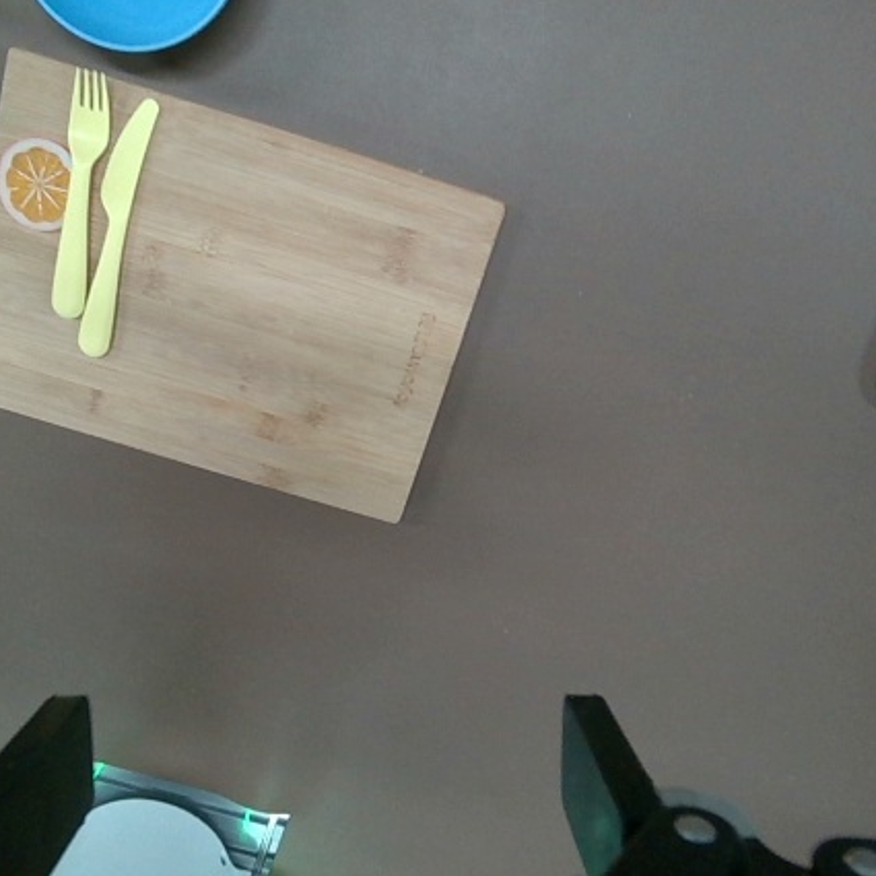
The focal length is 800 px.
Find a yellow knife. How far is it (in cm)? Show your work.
Pixel: (128, 155)
Edge pixels: (88, 353), (138, 108)
Size in pixels = sqrt((138 - 88)^2 + (353 - 108)^2) = 250 px
Real size: about 16.5 cm
Distance = focal length * real size / size in pixels = 800 * 16.5 / 250 = 52.8 cm
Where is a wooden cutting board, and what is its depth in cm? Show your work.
Pixel: (301, 277)
Edge pixels: (159, 453), (259, 124)
Size in pixels = sqrt((259 - 159)^2 + (453 - 124)^2) = 344 px
Real size: about 23.7 cm
Distance = focal length * real size / size in pixels = 800 * 23.7 / 344 = 55.1 cm
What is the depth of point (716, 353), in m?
0.56
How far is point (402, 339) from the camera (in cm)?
54.6
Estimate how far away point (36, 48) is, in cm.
51.0
